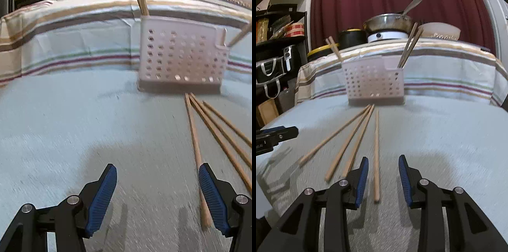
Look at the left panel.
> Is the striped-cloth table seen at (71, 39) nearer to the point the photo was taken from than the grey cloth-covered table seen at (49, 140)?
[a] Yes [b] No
[b]
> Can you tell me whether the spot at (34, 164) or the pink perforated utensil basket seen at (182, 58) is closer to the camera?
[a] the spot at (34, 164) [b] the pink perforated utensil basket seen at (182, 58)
[a]
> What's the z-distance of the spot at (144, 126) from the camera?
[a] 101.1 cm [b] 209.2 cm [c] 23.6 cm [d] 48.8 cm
[c]
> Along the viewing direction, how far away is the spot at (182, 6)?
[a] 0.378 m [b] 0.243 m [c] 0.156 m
[a]
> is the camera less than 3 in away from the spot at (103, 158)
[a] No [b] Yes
[a]
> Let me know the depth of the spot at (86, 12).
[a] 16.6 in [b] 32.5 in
[a]
